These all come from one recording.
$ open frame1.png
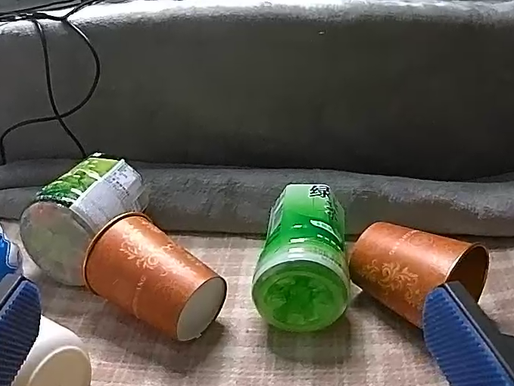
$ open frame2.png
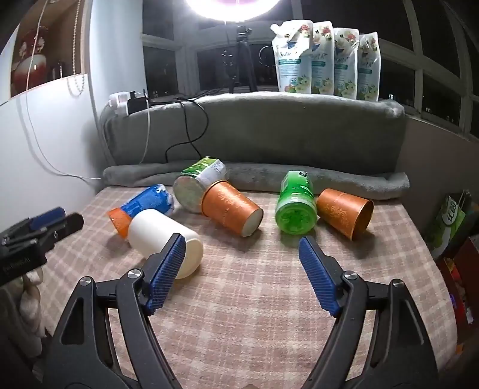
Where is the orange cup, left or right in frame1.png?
Left
